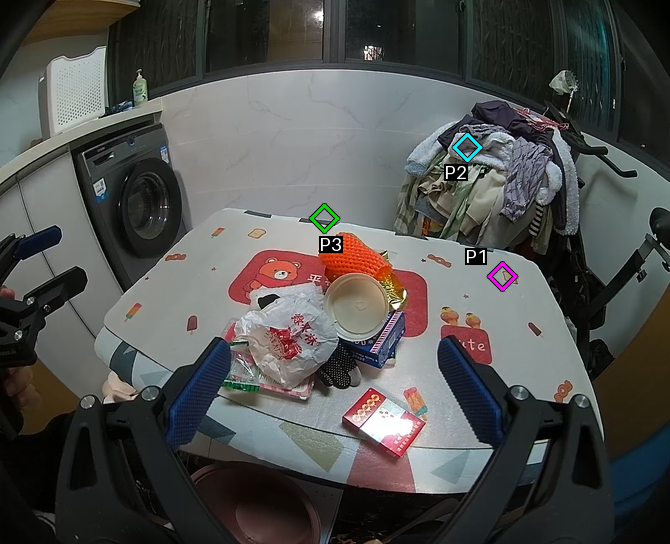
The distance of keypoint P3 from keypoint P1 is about 102.7 centimeters.
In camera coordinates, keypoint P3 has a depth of 139.6 centimeters.
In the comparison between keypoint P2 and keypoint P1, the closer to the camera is keypoint P1.
